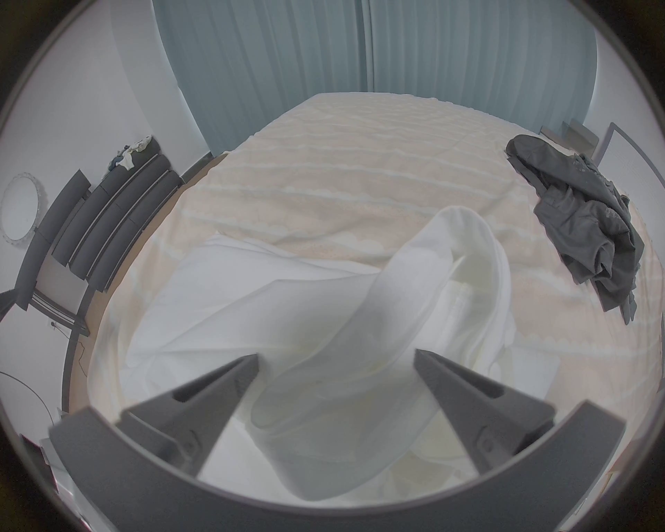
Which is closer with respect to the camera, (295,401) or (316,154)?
(295,401)

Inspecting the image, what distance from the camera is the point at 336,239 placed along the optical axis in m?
0.190

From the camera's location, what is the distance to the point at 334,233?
194mm

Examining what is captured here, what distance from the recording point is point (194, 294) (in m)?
0.136

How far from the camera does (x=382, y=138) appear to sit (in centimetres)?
32.6

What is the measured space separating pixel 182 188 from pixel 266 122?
988 mm

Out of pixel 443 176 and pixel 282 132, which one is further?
pixel 282 132

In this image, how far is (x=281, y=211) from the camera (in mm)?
228

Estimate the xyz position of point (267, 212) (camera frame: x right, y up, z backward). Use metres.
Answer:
(-0.088, 0.073, -0.231)

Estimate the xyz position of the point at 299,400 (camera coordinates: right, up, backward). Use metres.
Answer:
(-0.021, -0.084, -0.095)

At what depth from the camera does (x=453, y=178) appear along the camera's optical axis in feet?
0.770

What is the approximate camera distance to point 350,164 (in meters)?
0.273

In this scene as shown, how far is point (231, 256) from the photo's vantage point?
0.150m

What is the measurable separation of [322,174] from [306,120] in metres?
0.373

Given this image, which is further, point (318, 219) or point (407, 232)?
point (318, 219)

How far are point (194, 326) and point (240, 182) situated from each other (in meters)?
0.274

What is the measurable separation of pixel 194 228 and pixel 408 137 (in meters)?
0.458

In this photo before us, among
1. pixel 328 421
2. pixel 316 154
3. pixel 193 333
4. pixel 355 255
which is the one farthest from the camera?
pixel 316 154

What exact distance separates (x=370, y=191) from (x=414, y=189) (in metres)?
0.063

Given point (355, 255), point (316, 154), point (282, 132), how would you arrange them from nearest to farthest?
point (355, 255), point (316, 154), point (282, 132)

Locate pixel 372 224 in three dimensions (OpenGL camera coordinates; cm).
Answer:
(4.5, 4.7, -19.6)

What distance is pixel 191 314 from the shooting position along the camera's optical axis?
123mm
